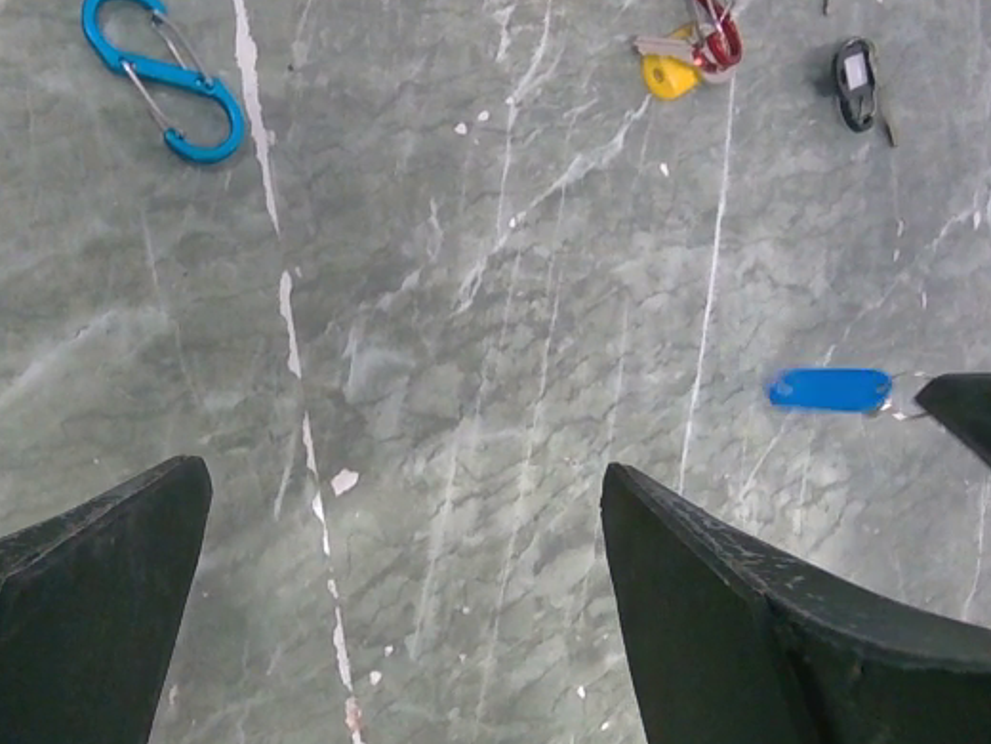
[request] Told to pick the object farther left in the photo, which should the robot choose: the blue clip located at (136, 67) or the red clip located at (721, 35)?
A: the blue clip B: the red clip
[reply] A: the blue clip
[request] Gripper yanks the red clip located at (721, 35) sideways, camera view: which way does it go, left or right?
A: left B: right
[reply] A: left
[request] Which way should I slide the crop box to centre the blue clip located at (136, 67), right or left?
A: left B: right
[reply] A: left
